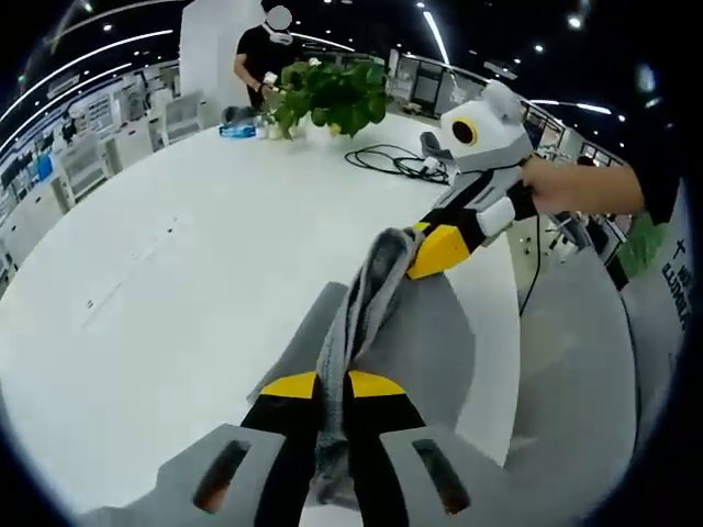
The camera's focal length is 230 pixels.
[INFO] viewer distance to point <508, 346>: 25.5 cm
